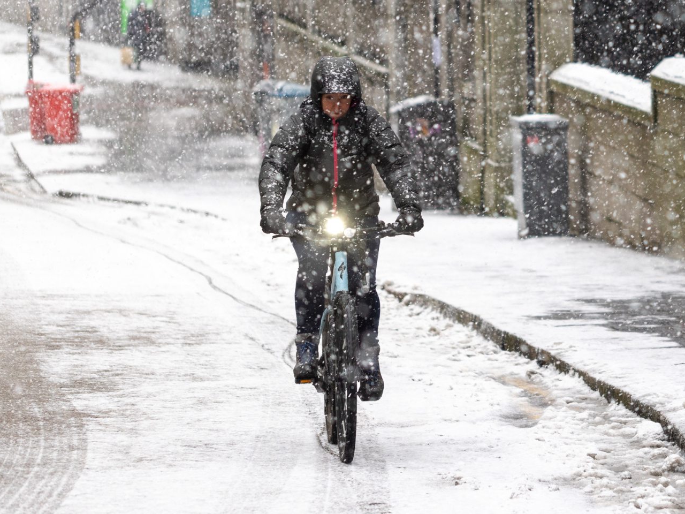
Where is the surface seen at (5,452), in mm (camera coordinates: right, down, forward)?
(-1562, 903, 6064)

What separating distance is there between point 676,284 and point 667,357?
3208 mm

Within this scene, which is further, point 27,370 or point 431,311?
point 431,311

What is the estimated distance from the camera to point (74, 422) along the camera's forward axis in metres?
6.69

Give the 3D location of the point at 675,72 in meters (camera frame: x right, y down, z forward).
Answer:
(3.07, -1.70, 12.01)

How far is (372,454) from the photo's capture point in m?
6.07

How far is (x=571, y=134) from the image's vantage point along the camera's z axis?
14.7 meters

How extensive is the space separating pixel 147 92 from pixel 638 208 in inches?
882

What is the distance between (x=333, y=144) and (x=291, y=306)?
4.51 metres

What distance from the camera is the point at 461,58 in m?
17.8

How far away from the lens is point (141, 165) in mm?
23399

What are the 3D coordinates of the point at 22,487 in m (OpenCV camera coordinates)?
(-1.34, 0.97, 5.49)

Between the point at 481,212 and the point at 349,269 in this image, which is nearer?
the point at 349,269

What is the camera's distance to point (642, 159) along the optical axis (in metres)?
12.9

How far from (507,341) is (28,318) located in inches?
142

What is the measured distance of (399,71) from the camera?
63.5 feet

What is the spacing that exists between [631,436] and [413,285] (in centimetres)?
471

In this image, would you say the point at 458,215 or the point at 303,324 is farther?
the point at 458,215

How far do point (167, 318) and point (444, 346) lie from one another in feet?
7.41

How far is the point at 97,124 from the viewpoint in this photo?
28.6m

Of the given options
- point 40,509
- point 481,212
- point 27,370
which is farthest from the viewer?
point 481,212

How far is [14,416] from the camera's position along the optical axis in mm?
6804

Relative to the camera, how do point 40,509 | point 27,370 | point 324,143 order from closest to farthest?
point 40,509
point 324,143
point 27,370
